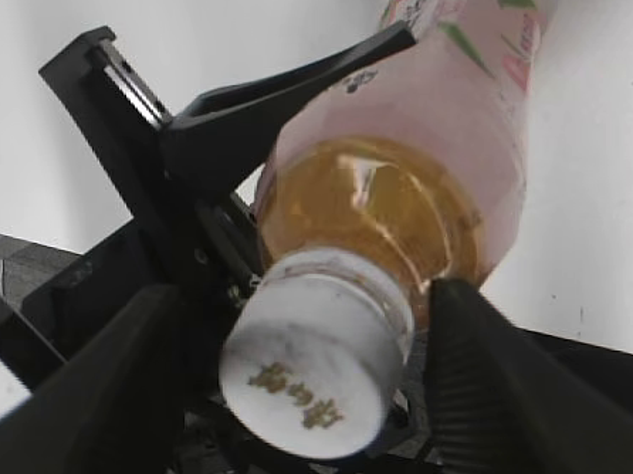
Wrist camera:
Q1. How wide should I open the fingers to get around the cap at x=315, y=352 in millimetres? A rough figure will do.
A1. That'd be about 26 millimeters.

